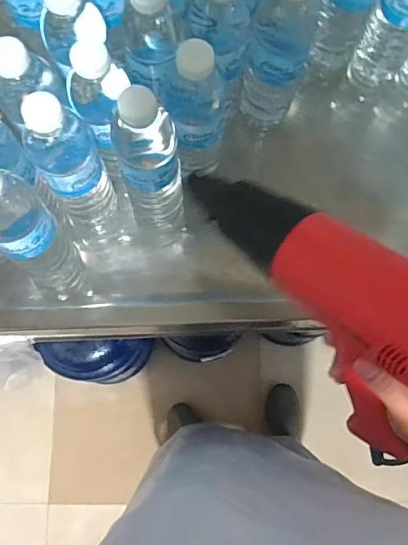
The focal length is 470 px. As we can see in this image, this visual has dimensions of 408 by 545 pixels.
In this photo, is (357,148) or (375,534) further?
(357,148)

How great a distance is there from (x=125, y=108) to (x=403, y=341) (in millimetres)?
271

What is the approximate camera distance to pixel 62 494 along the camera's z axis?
1.32 metres

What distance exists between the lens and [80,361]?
1005 millimetres

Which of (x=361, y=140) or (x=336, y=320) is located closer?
(x=336, y=320)

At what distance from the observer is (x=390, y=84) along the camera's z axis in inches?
24.46

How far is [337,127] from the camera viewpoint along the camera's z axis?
0.62 m

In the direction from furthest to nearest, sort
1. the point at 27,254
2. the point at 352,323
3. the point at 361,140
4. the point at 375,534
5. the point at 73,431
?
the point at 73,431
the point at 361,140
the point at 27,254
the point at 352,323
the point at 375,534

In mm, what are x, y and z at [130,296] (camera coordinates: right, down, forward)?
(-99, 33, 631)

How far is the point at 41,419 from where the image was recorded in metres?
1.34

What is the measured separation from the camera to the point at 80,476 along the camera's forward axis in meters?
1.33

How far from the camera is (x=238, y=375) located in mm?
1354

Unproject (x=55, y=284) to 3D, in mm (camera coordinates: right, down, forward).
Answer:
(-174, 14, 546)

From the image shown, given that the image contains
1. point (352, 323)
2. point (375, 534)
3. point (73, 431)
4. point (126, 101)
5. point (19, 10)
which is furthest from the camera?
point (73, 431)

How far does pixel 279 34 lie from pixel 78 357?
0.76m

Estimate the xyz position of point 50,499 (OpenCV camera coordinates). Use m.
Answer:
(-0.442, 0.654, 1.313)

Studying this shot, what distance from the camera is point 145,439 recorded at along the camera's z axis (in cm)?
135.0

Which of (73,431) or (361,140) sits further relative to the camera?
(73,431)

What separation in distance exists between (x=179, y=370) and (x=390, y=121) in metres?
0.94

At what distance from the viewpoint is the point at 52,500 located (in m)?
1.31

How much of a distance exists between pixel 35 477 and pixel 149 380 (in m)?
0.43

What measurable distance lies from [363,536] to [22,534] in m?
1.31

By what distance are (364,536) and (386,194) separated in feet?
1.51
